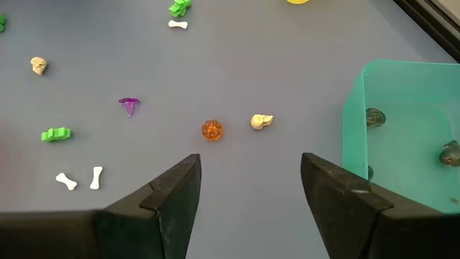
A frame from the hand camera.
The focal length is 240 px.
### Which side of centre, right or left, is the only one the part of the teal plastic tray at <411, 89> is present in?
Right.

### Is the teal plastic tray at <411, 89>'s pixel x-coordinate greater than half the image width?
Yes.

